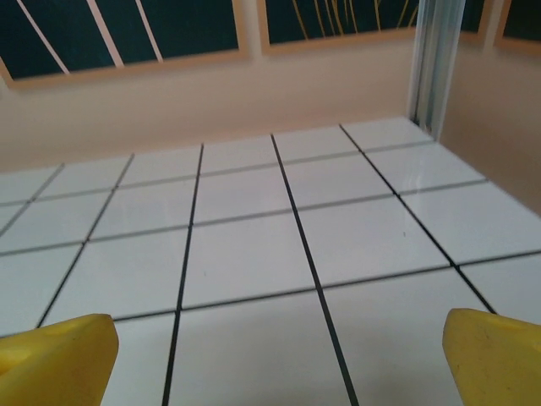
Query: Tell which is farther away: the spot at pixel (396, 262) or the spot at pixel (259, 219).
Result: That's the spot at pixel (259, 219).
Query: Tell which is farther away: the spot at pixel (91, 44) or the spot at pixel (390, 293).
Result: That's the spot at pixel (91, 44).
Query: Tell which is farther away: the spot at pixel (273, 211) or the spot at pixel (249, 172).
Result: That's the spot at pixel (249, 172).
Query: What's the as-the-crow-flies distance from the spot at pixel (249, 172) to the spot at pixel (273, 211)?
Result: About 3.5 inches apart.
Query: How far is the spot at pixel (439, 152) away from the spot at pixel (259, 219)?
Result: ~9.0 inches
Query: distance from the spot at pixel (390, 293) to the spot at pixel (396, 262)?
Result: Roughly 1.2 inches.
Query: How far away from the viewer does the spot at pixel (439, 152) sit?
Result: I'd estimate 15.1 inches.
